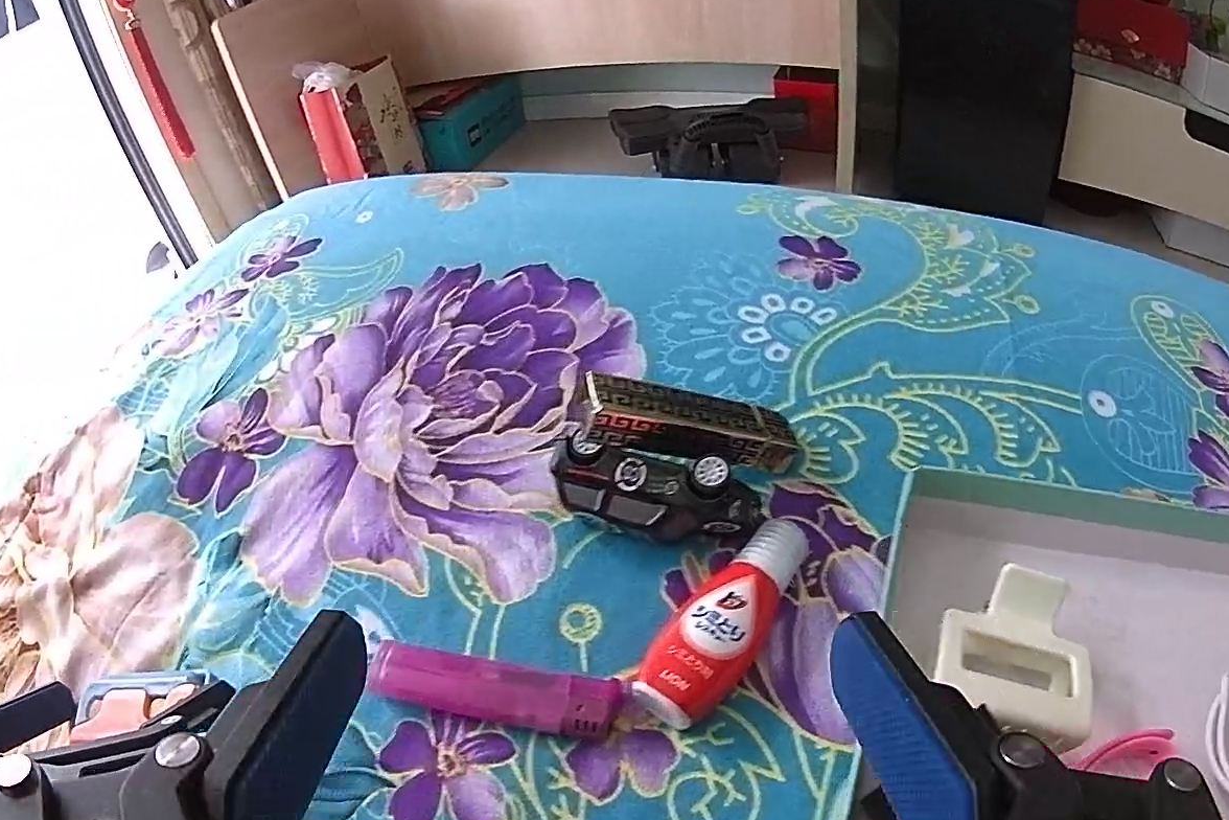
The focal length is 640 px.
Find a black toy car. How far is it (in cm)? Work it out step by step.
Pixel: (651, 497)
Edges: (554, 479), (760, 509)
Span in pixels = √((760 − 554)² + (509 − 479)²) = 208 px
Physical span ≈ 6.9 cm
Depth = focal length × physical span ÷ span in pixels = 640 × 6.9 ÷ 208 = 21.2 cm
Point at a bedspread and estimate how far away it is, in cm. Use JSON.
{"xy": [338, 420], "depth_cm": 28.9}
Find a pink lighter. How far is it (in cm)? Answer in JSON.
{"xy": [466, 685], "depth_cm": 18.4}
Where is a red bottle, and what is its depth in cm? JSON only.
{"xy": [710, 642], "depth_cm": 17.6}
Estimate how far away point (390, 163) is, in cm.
129.0
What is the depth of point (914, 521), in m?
0.20
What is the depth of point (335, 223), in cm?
43.2
